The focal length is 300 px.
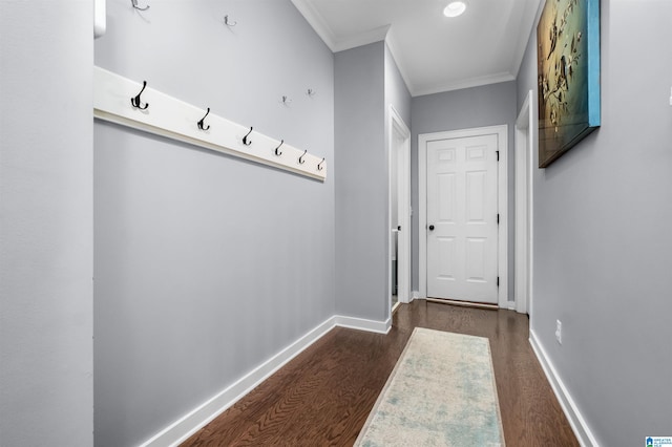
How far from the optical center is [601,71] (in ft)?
3.87

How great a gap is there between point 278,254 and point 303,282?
0.42 meters

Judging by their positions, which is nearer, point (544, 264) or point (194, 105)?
point (194, 105)

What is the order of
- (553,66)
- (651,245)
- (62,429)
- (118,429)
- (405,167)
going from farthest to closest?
(405,167) → (553,66) → (118,429) → (651,245) → (62,429)

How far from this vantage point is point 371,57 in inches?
103

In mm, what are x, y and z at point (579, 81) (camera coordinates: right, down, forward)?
(1070, -626, 1312)

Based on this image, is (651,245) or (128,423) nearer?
(651,245)

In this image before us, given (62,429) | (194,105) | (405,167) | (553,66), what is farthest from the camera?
(405,167)

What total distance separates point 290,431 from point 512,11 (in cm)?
323

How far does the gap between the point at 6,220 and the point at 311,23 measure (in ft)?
7.89

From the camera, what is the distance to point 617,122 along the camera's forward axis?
3.45 ft

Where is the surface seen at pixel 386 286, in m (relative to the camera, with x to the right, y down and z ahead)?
(0.45, 0.57, 2.66)

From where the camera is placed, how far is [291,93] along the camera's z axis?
6.93 ft

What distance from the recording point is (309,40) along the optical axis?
2.35 meters

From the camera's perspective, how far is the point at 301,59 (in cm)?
225

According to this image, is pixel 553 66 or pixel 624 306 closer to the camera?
pixel 624 306

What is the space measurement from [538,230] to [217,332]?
225 cm

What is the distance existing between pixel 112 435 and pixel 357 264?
6.42ft

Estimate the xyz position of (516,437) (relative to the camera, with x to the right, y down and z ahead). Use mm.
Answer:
(816, 968, 1351)

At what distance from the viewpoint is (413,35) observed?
264 cm

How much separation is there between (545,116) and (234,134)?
75.5 inches

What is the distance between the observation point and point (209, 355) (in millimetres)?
1449

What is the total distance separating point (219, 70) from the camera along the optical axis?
1512 millimetres
